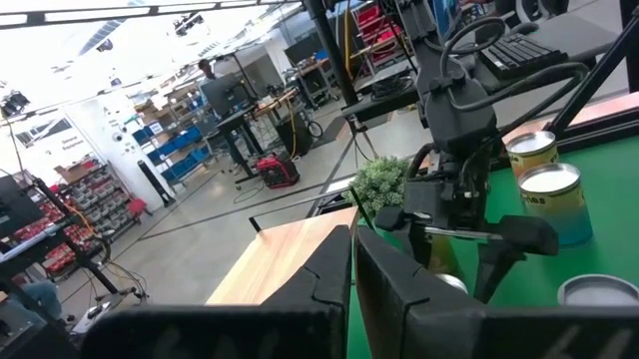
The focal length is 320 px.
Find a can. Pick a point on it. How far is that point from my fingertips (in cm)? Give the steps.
Where the fingertips would meet: at (352, 239), depth ≈ 11.0 cm
Can: at (549, 183), depth ≈ 41.1 cm
Ahead = object depth - fingertip depth = 41.1 - 11.0 = 30.1 cm
Right of the fingertips ≈ 28.1 cm
Down from the fingertips ≈ -1.7 cm
Total distance = √(ahead² + right² + down²) = √(30.1² + 28.1² + (-1.7)²) = 41.2 cm
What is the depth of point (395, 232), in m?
0.390
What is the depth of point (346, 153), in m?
4.032
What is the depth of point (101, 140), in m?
5.133
